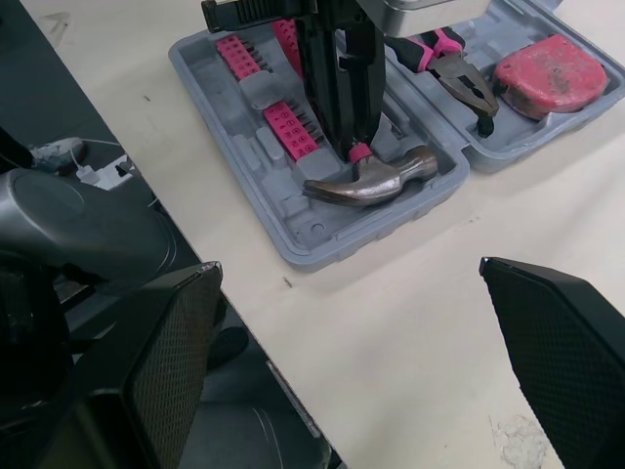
[request] So how far away from us is the pink bit strips located at 293,126 in this picture? Use millimetres. Roughly is fine. Answer in a sentence.
[reply] From the viewpoint of this photo, the pink bit strips located at 293,126 are 244 millimetres away.
[request] Tell me the distance from the viewpoint to pixel 178,435. Use millimetres. Roughly is fine. Tell me briefly.
[reply] The picture puts pixel 178,435 at a depth of 70 millimetres.
[request] How far away from the viewer does pixel 212,235 sit? Use millimetres. Roughly is fine. Answer in a sentence.
[reply] Seen from the camera, pixel 212,235 lies at a depth of 234 millimetres.
[request] How much farther away does pixel 506,21 sit than pixel 407,362? Use millimetres. Roughly is fine. Answer in a sentence.
[reply] From the camera, pixel 506,21 is more distant than pixel 407,362 by 86 millimetres.
